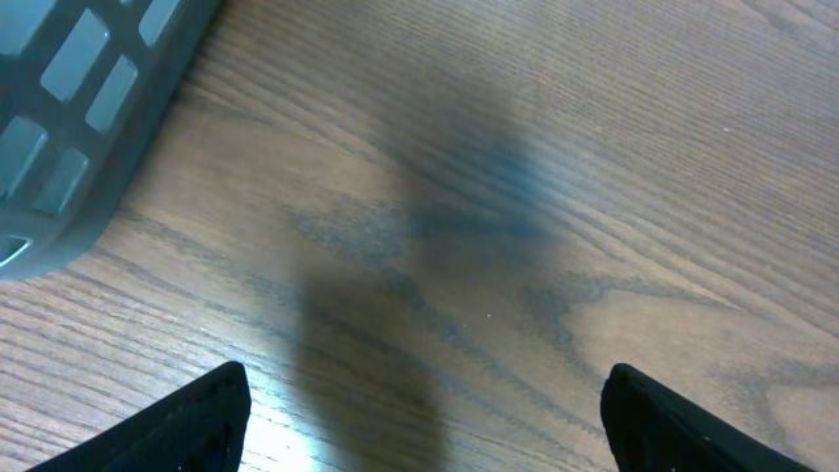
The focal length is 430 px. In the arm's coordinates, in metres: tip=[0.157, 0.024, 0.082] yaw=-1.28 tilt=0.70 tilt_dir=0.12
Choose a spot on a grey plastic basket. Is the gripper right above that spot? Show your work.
Grey plastic basket: pixel (95, 53)
Going straight down, the gripper lands at: (387, 363)
Offset right in the image ≈ -0.099 m
Offset up in the image ≈ 0.096 m
Image right, in the arm's axes = (cos(yaw), sin(yaw)) = (cos(-1.28), sin(-1.28)) = (0.287, -0.958)
Image up, in the arm's axes = (-sin(yaw), cos(yaw)) = (0.958, 0.287)
Move = offset right × image right + offset up × image up = -0.099 × (0.287, -0.958) + 0.096 × (0.958, 0.287) = (0.064, 0.122) m
Goal = tip + move = (0.157, 0.024) + (0.064, 0.122) = (0.221, 0.146) m
Distance to move = √(0.064² + 0.122²) = 0.138 m
Lined up (within 0.02 m)? 0.138 ≥ 0.02, so no
